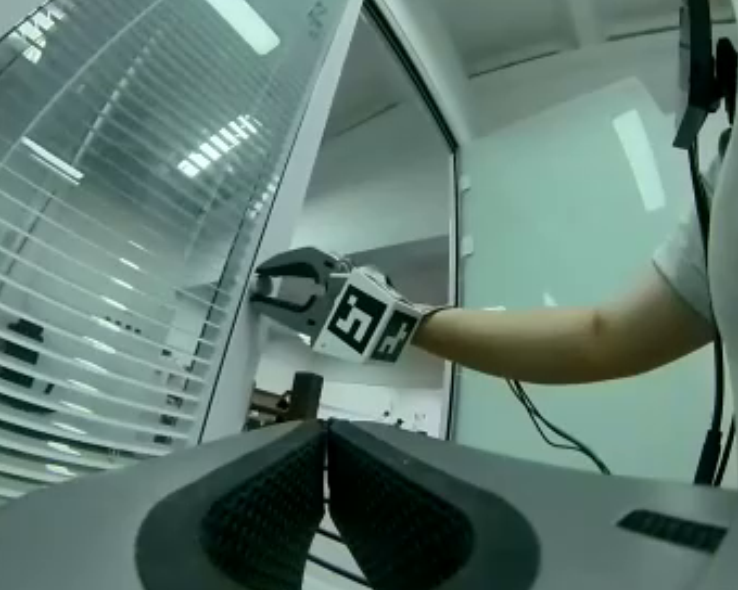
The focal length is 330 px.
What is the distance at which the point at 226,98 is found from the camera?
0.394 meters

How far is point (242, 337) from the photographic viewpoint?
1.239 feet

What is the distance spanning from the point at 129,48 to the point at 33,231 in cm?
25.1

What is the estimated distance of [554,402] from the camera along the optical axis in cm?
95.3

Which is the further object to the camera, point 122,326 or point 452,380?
point 452,380

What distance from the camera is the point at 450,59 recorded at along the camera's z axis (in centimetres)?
187.1

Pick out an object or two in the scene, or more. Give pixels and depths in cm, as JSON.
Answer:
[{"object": "blinds", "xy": [42, 343], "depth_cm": 20.8}]

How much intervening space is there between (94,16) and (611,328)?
2.137 ft

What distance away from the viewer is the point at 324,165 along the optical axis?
3.143 meters

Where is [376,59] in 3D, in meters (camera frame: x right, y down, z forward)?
(0.119, -2.059, 2.473)

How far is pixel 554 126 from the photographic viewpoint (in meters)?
1.283

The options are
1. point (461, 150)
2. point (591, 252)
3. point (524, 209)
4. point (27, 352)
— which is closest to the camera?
point (27, 352)

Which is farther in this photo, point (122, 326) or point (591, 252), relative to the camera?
point (591, 252)

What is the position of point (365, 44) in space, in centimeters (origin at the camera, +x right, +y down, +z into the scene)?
(2.9, -211.4, 232.9)

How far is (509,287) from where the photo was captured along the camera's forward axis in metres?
1.175

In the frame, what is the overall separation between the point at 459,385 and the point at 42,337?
3.726 ft

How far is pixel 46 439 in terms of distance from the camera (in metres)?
0.202

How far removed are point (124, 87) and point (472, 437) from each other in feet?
3.981
